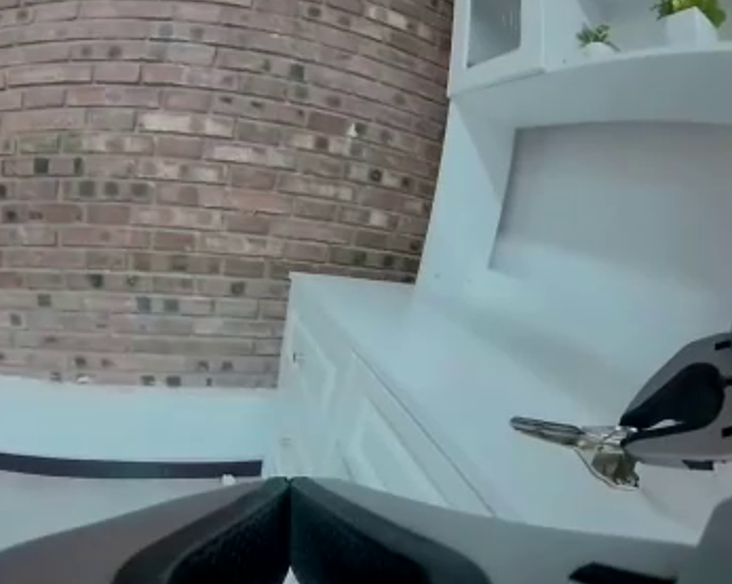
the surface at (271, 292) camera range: 84.6 centimetres.
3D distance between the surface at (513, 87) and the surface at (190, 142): 72.8 centimetres.
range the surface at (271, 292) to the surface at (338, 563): 81.7 centimetres.
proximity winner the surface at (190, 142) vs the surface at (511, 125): The surface at (190, 142).
